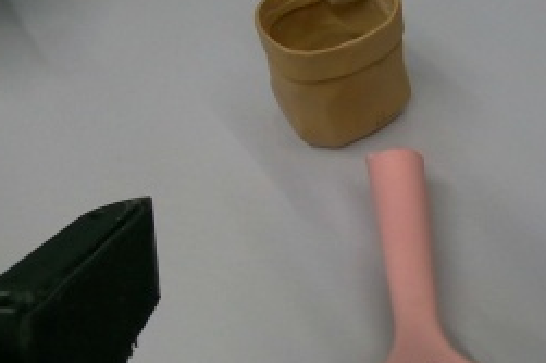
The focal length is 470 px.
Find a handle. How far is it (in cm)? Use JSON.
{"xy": [394, 164], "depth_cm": 23.8}
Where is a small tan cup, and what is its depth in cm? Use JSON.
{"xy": [340, 55], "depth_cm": 23.3}
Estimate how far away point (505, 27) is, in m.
0.333
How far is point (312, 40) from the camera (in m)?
0.288
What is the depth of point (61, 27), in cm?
38.8
